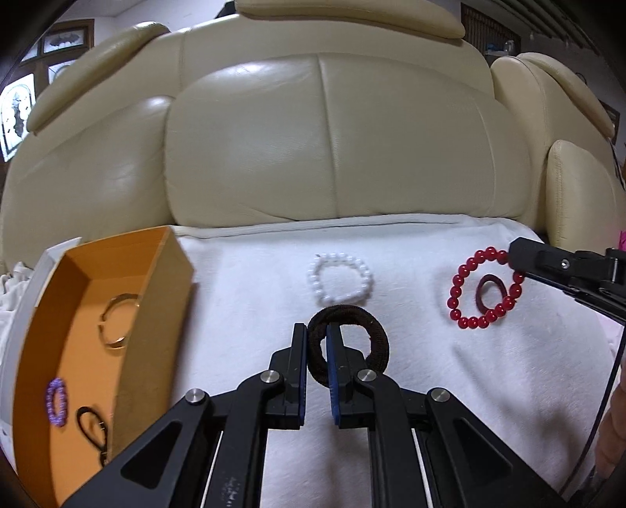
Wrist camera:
what is distance of the spot at pixel <299, 274> to the camera
Answer in a sentence. -> From where the picture was taken, the spot at pixel <299, 274> is about 23.5 cm away.
So how far is the white towel at pixel <430, 371> from the spot at pixel <147, 140>? Answer in a sentence. -> Measured in 3D, the distance from the white towel at pixel <430, 371> to the spot at pixel <147, 140> is 46.7 cm.
Depth order question: does the spot at pixel <120, 197> come after the white towel at pixel <430, 371> going away from the camera? (yes/no) -> yes
I'd like to know how much farther the spot at pixel <147, 140> is than the spot at pixel <299, 402> from where the camera is. Answer in a sentence. -> From the camera, the spot at pixel <147, 140> is more distant than the spot at pixel <299, 402> by 20.2 cm.
